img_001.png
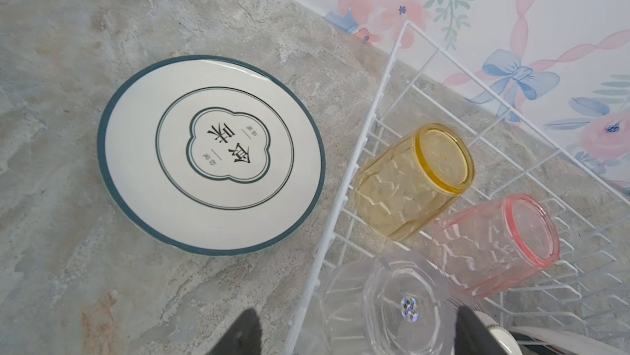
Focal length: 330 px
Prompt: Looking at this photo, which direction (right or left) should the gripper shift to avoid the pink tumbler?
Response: left

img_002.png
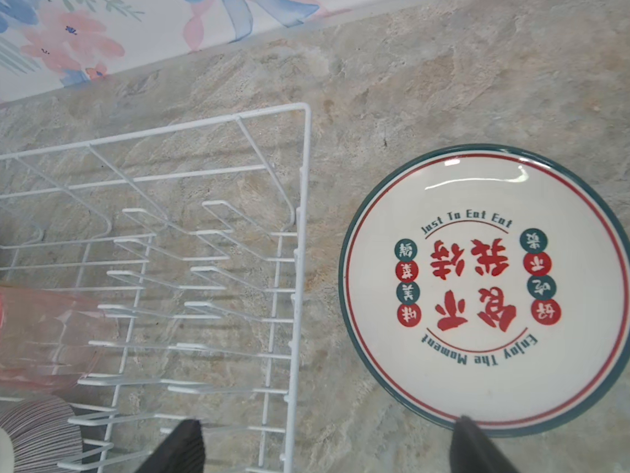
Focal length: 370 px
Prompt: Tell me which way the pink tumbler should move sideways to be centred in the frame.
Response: right

